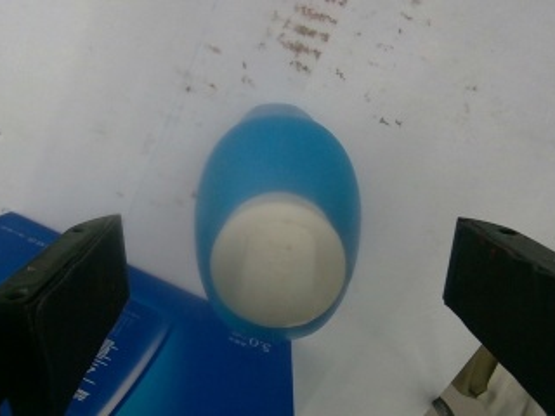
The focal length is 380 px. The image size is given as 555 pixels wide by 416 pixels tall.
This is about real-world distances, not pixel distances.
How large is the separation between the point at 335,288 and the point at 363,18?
0.218 metres

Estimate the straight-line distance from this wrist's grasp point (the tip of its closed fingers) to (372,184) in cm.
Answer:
18.2

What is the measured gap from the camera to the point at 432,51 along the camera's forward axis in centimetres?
25.7

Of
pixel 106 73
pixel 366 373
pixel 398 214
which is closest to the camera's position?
pixel 106 73

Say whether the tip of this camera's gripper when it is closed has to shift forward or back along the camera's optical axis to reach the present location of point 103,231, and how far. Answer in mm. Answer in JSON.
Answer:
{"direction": "back", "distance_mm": 29}

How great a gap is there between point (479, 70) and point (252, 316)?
25.0 cm

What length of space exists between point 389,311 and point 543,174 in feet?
0.485

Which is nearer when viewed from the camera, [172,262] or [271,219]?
[271,219]

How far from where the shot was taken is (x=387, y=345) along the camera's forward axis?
31.6 cm

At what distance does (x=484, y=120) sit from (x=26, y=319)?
0.952 ft

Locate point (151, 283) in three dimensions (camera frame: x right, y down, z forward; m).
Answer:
(-0.098, 0.059, 0.287)

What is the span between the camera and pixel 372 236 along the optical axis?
11.44 inches

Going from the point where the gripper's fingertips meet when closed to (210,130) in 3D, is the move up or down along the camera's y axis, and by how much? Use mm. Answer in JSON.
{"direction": "up", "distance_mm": 63}

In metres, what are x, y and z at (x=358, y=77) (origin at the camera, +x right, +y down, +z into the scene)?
(0.054, -0.089, 0.260)

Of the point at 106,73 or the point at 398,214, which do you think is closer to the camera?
the point at 106,73

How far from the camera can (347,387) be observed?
32.6 cm

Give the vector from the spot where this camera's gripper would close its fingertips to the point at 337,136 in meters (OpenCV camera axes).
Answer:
(0.041, -0.059, 0.156)

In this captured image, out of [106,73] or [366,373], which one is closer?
[106,73]

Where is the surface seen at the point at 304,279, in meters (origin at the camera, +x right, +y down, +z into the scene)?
(0.006, 0.016, 0.083)

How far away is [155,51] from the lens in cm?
25.2

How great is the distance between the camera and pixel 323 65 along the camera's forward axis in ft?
0.843

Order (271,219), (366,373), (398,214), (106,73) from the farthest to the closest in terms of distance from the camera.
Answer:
1. (366,373)
2. (398,214)
3. (106,73)
4. (271,219)

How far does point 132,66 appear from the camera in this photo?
0.835 feet

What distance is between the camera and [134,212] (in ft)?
0.929

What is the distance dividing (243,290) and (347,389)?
28.5 cm

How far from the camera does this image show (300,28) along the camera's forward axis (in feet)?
0.822

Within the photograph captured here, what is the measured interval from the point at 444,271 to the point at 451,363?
0.084 m
